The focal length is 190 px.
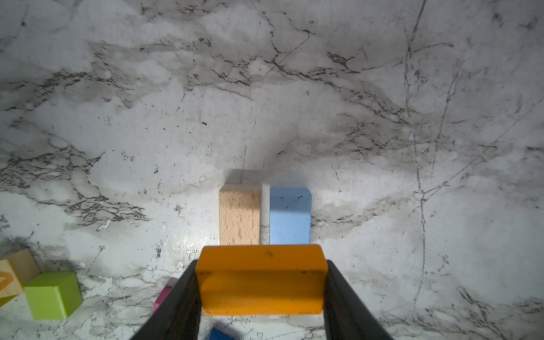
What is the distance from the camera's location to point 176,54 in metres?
0.128

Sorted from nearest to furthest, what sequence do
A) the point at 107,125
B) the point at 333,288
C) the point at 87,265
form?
the point at 333,288, the point at 107,125, the point at 87,265

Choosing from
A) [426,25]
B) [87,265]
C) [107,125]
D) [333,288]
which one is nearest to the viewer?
[333,288]

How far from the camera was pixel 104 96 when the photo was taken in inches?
5.34

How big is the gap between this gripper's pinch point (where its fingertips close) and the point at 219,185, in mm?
69

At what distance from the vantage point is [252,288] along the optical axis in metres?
0.082

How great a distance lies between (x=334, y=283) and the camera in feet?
0.245

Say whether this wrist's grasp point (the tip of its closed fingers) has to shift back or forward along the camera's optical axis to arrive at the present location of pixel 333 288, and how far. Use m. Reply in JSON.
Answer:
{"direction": "back", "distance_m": 0.021}

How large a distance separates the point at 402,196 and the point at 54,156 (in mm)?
265

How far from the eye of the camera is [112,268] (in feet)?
0.535

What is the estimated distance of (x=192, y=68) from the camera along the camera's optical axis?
0.425 ft

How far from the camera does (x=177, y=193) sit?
0.483 feet

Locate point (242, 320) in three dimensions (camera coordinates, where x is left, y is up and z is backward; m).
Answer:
(0.019, -0.129, -0.167)

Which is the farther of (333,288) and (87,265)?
(87,265)

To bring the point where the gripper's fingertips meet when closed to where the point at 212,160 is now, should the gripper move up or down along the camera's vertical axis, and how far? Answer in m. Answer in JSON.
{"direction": "up", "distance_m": 0.053}

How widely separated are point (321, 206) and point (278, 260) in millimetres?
71

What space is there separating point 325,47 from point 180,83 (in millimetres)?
100

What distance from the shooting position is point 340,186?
14.0cm

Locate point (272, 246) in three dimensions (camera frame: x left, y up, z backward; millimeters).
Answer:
(-4, -37, -90)

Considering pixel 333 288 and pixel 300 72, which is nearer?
pixel 333 288

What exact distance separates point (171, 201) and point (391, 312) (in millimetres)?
200

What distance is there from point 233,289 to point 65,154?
0.532 feet

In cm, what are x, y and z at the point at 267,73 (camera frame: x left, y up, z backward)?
(-0.2, 5.7, -12.8)

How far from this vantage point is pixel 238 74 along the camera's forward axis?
0.129 m

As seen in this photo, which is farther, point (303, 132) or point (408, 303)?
point (408, 303)

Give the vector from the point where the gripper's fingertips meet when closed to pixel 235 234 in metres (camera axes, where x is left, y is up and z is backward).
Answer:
(0.019, 0.004, -0.040)

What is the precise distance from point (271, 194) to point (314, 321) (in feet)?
0.394
